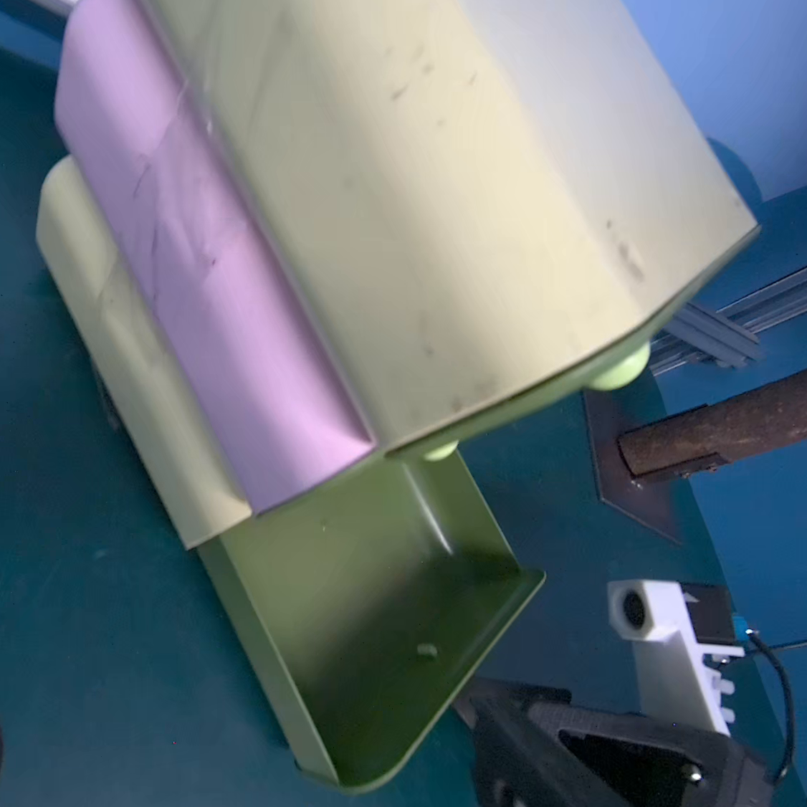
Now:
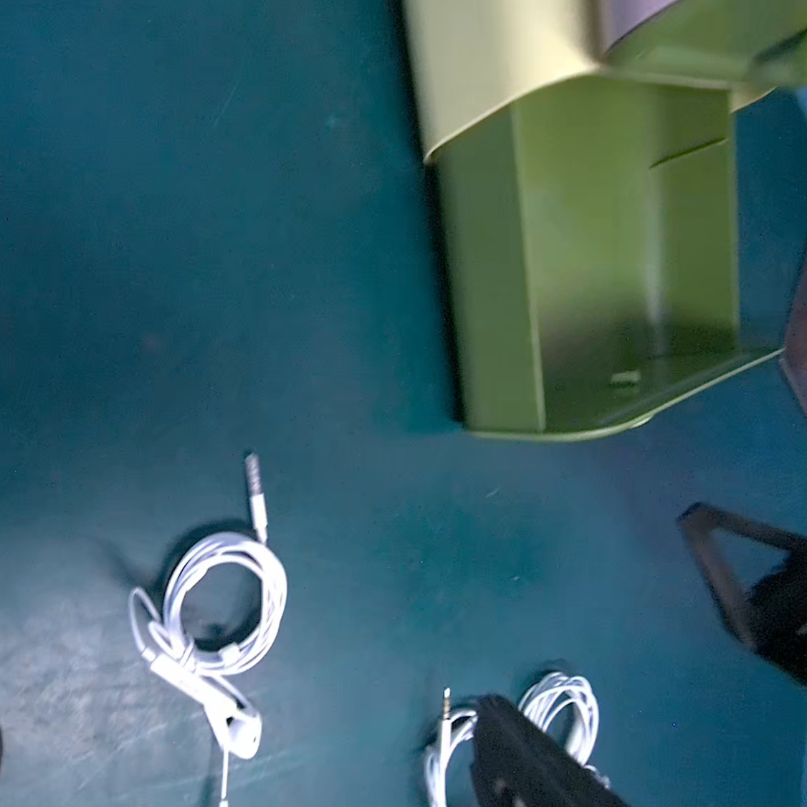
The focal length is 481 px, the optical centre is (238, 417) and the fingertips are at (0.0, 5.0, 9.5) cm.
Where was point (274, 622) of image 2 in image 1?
out of view
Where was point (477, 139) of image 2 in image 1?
[208, 551]
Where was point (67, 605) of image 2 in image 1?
out of view
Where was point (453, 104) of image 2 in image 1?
[185, 524]
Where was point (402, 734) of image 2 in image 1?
out of view
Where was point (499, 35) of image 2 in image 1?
[191, 493]
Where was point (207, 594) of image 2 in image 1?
out of view
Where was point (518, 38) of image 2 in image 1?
[202, 498]
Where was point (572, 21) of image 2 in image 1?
[229, 488]
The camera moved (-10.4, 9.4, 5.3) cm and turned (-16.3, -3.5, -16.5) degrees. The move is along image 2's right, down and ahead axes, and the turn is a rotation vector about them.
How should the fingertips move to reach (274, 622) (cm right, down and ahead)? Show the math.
Same point in image 1: out of view, so can't triangulate
Depth by eye ≈ 19.4 cm
Right of the camera ≈ 1.5 cm
Down from the camera ≈ 7.7 cm
Offset = (right, down, depth) - fingertips = (1.5, 7.7, 19.4) - (0.0, 5.0, 9.5) = (1.5, 2.7, 9.9) cm
Between the fingers? no
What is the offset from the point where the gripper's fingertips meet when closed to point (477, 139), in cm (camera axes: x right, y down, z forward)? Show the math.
Same point in image 1: (208, 551)
Lens distortion: small, but non-square pixels can throw off triangulation
Depth by eye ≈ 19.5 cm
Right of the camera ≈ 9.7 cm
Down from the camera ≈ -10.6 cm
Offset = (right, down, depth) - fingertips = (9.7, -10.6, 19.5) - (0.0, 5.0, 9.5) = (9.7, -15.6, 10.0) cm
Between the fingers? no
